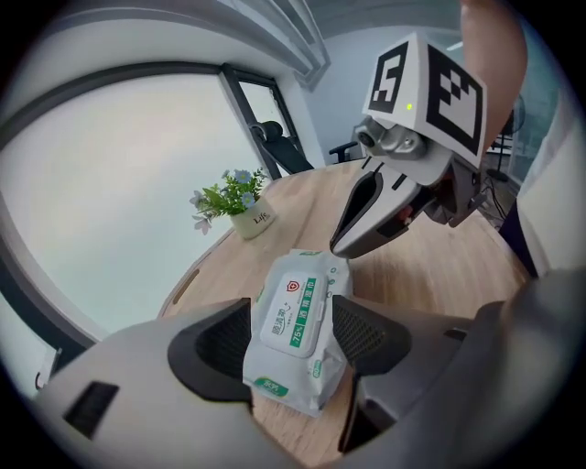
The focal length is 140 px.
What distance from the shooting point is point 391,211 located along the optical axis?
85mm

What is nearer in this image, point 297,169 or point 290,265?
point 290,265

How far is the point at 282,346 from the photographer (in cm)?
11.4

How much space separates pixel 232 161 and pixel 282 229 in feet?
2.825

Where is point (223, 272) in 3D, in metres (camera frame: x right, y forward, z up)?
(-0.164, 0.306, -0.098)

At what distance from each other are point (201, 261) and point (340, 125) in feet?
9.517

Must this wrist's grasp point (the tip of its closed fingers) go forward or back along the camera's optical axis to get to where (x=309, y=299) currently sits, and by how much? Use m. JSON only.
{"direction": "forward", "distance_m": 0.036}

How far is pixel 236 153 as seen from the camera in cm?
93.9

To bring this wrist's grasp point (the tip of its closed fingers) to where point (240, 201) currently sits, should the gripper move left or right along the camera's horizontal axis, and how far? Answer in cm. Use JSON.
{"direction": "left", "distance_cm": 12.5}

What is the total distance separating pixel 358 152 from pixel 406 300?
8.387ft

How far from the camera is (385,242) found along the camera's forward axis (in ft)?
0.354

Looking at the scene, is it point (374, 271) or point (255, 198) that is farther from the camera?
point (255, 198)

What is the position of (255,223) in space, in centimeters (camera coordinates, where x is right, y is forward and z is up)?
(-9.5, 35.8, 2.1)

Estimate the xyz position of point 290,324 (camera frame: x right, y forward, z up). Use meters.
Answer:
(-0.001, 0.129, -0.098)

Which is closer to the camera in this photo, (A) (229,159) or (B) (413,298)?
(B) (413,298)

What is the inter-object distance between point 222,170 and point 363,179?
0.962m

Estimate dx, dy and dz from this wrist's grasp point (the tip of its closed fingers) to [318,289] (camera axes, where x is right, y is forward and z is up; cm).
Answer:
(2.3, 4.2, -1.3)

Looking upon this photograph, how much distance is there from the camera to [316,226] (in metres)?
0.310

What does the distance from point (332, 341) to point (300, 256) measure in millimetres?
120

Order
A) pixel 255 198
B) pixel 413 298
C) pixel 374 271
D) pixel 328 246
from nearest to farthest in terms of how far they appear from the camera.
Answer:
1. pixel 413 298
2. pixel 374 271
3. pixel 328 246
4. pixel 255 198

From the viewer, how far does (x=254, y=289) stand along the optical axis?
0.238 meters

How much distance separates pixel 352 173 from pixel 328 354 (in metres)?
0.531

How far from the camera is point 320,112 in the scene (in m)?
1.996

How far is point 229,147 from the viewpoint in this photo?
2.876 ft

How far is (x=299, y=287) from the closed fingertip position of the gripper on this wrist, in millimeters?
54

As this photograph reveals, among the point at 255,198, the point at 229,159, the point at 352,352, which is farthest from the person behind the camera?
the point at 229,159

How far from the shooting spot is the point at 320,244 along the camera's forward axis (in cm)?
26.4
